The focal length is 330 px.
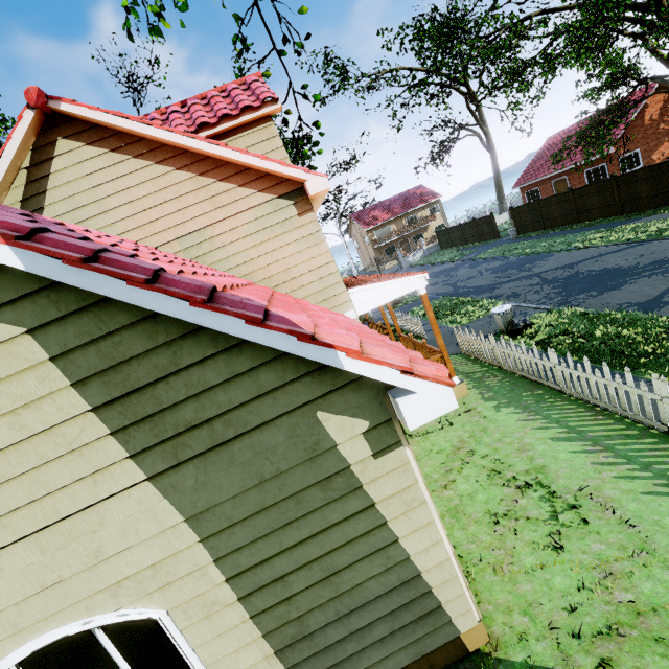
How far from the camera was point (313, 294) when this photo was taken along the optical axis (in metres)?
7.87

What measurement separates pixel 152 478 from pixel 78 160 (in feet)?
22.8

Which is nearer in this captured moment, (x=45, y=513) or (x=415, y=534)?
(x=45, y=513)

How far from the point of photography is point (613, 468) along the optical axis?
17.5 ft

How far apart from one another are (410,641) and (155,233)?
7.97 meters

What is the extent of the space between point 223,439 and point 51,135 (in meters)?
7.51

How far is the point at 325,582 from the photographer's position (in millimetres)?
3359

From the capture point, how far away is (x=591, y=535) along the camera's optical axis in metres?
4.50

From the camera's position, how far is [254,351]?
289cm

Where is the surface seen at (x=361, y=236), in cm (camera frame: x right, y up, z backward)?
(442, 1620, -5544)

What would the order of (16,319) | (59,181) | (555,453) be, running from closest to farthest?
1. (16,319)
2. (555,453)
3. (59,181)

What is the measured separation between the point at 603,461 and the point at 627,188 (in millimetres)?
22022

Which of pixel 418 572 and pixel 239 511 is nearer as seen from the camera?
pixel 239 511

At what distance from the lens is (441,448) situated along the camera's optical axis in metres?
7.34

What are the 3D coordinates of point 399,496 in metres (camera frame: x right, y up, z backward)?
(0.65, -1.61, -3.34)

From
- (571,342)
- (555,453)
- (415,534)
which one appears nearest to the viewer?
(415,534)

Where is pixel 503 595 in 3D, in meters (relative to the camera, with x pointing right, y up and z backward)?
(2.14, -3.31, -4.25)

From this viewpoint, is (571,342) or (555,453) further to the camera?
(571,342)

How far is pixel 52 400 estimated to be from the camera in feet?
8.84

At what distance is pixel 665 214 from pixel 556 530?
20906mm

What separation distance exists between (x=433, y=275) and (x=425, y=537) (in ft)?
91.4

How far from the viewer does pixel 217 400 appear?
2.91 m

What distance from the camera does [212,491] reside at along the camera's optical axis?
3010 mm
